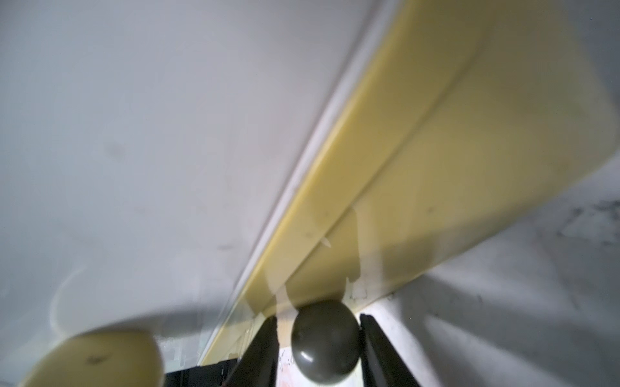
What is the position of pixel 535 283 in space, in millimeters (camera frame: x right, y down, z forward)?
(62, 22, 61)

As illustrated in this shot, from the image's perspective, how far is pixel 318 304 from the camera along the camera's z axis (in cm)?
8.5

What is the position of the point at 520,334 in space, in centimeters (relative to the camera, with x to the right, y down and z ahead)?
(6.0, 3.6, 6.3)

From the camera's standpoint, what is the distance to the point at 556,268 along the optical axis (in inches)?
2.27

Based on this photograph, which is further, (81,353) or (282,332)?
(282,332)

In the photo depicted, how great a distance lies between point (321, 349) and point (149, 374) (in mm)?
50

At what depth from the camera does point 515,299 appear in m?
0.064

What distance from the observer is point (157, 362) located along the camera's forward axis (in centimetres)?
5.9

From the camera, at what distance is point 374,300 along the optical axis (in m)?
0.108

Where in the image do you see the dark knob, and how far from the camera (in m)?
(323,345), 0.078 m

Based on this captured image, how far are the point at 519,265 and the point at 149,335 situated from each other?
10.9cm

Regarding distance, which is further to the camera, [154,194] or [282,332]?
[282,332]

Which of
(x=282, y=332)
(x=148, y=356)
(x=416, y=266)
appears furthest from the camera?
(x=282, y=332)

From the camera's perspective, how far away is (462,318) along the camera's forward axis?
76 mm

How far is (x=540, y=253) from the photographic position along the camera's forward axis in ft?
0.198

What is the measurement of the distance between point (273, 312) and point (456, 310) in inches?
2.62

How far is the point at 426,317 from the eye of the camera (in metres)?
0.087

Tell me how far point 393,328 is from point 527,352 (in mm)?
47
